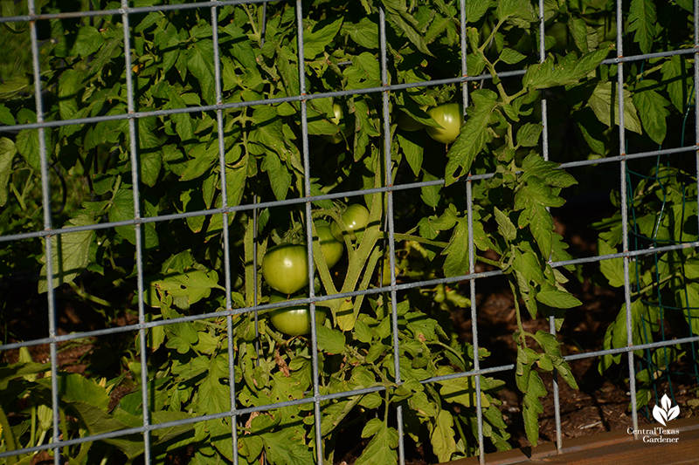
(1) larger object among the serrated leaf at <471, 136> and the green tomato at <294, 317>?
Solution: the serrated leaf
